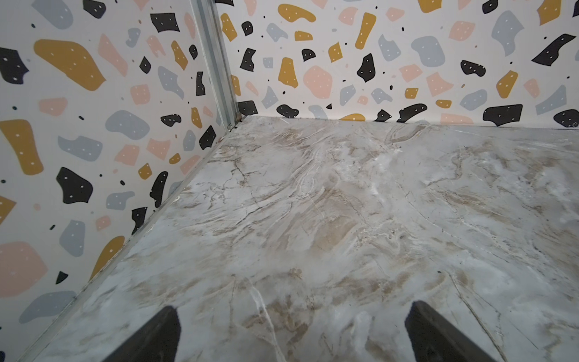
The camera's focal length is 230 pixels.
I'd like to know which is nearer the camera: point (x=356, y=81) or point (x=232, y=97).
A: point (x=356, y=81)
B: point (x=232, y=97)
A
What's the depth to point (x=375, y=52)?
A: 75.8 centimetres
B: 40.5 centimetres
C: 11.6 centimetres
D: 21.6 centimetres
B
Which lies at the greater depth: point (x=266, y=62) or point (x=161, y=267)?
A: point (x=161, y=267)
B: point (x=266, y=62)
B
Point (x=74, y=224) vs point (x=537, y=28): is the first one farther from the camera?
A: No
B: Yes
A
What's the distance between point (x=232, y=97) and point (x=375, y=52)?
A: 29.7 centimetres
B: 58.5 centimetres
A
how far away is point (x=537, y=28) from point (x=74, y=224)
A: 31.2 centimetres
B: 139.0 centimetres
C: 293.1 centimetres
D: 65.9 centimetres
D
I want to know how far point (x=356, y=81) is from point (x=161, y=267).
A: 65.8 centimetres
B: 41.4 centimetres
B
